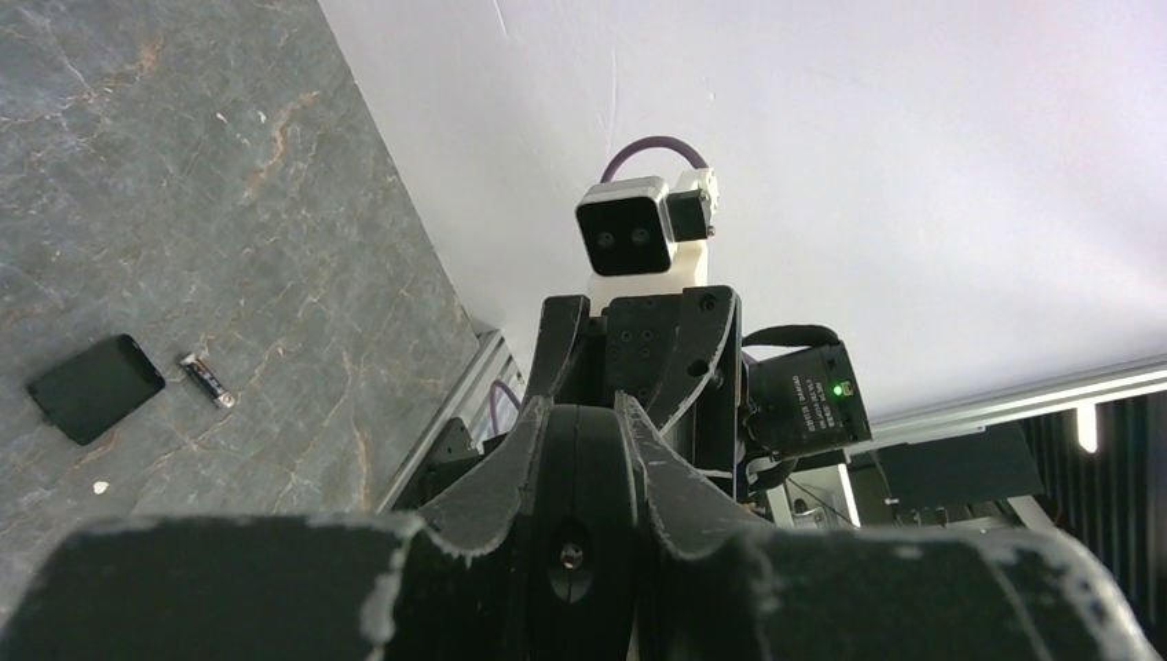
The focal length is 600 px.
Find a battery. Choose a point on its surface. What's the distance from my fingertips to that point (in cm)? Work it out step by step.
Where the fingertips would meet: at (583, 409), depth ≈ 14.9 cm
Battery: at (191, 364), depth ≈ 37.2 cm
Ahead = object depth - fingertip depth = 37.2 - 14.9 = 22.3 cm
Right of the fingertips ≈ -25.1 cm
Down from the fingertips ≈ 0.2 cm
Total distance = √(ahead² + right² + down²) = √(22.3² + (-25.1)² + 0.2²) = 33.6 cm
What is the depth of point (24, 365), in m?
0.288
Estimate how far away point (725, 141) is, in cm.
69.2
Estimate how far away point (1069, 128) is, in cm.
64.1
